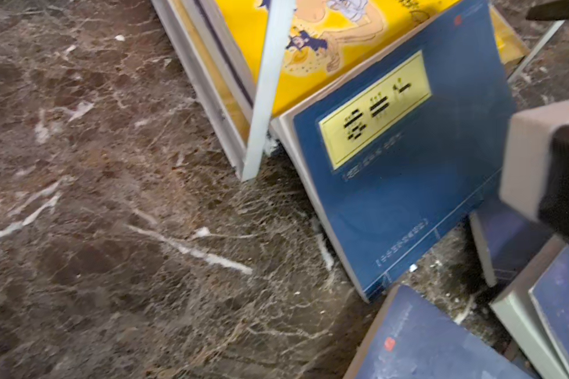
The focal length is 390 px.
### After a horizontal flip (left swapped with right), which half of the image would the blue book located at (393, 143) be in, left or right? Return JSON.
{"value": "left"}

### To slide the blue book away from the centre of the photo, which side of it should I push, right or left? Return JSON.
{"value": "left"}

